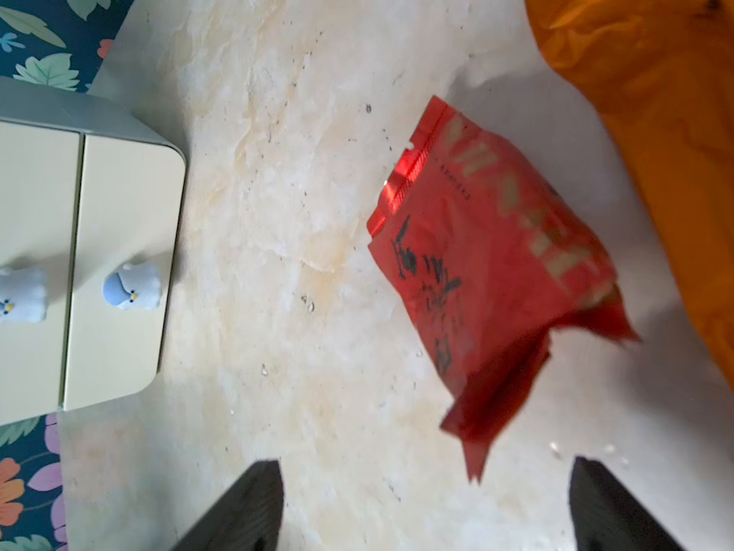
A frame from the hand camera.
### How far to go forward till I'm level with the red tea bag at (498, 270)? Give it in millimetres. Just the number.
15

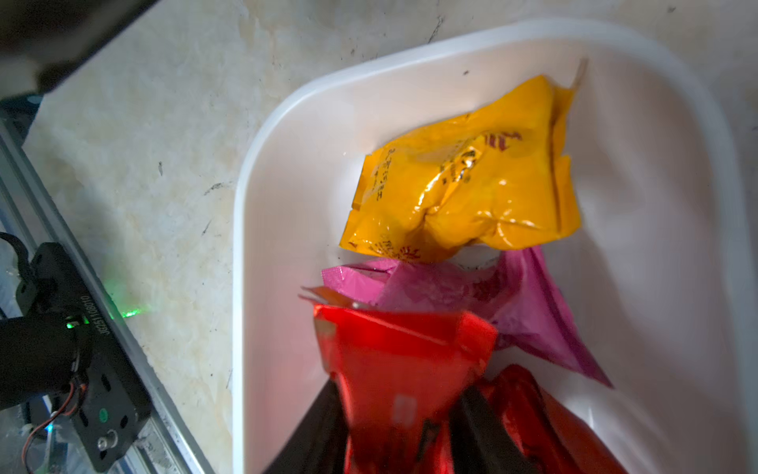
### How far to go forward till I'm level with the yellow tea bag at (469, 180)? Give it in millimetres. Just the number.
29

